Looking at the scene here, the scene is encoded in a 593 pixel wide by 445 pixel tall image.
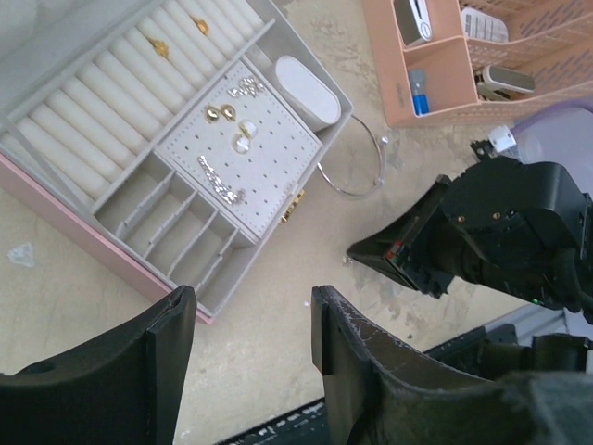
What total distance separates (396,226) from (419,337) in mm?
182

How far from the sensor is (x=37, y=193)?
0.716 ft

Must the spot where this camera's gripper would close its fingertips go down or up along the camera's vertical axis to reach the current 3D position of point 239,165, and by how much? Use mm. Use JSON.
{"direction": "up", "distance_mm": 68}

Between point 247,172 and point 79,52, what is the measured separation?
13.0cm

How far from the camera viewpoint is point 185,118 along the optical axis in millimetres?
272

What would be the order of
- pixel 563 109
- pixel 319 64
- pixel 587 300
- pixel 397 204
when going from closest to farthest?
pixel 587 300 < pixel 319 64 < pixel 397 204 < pixel 563 109

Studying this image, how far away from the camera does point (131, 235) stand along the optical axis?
0.249m

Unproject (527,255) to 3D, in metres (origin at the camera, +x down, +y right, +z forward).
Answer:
(0.022, 0.152, 0.267)

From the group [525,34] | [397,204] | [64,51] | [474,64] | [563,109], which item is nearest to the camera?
[64,51]

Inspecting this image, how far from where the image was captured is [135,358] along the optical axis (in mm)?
81

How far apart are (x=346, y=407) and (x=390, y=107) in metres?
0.473

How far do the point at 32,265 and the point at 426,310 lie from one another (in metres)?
0.445

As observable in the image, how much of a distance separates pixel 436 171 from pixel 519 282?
0.308 m

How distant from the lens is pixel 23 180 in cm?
21.1

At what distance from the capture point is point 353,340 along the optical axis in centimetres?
9.2

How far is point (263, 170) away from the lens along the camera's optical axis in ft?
0.990

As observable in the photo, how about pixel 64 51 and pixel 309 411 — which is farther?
pixel 309 411

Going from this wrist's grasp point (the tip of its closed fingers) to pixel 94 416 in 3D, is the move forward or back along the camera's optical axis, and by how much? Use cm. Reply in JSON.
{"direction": "back", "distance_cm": 8.6}

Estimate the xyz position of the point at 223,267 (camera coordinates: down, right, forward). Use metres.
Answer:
(0.032, -0.052, 0.279)

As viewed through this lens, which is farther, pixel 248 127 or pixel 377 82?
pixel 377 82

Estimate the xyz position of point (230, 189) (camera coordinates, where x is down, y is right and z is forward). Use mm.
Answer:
(-23, -47, 282)

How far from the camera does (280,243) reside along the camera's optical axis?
398 mm

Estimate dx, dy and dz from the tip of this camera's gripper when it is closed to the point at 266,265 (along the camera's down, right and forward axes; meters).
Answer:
(0.015, -0.015, 0.238)

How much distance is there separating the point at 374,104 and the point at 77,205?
1.298 ft

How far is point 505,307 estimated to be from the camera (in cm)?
64.6

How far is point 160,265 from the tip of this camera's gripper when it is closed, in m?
0.132
